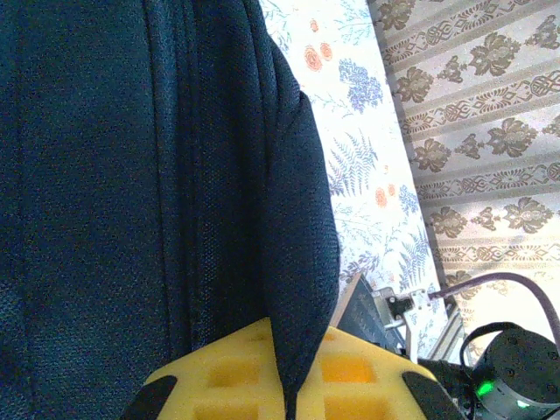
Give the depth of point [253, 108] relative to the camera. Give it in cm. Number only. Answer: 9.3
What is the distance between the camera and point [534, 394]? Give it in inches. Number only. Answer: 9.9
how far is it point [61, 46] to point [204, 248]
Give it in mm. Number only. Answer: 72
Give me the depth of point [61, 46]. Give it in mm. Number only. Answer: 98
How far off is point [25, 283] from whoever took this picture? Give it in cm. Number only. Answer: 8.7
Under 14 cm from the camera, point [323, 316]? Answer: yes
